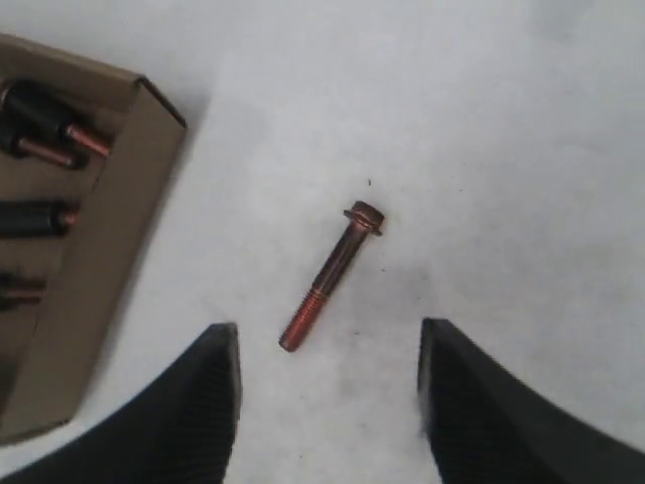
1. Find a copper bolt. Give the pixel, then the depth in cm. Not visible? Then just say "missing".
(332, 277), 23cm
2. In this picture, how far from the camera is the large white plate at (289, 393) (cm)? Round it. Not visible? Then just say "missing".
missing
3. Locate a cardboard box and estimate the distance from the camera (cm). Not visible? Then just say "missing".
(92, 262), 21cm
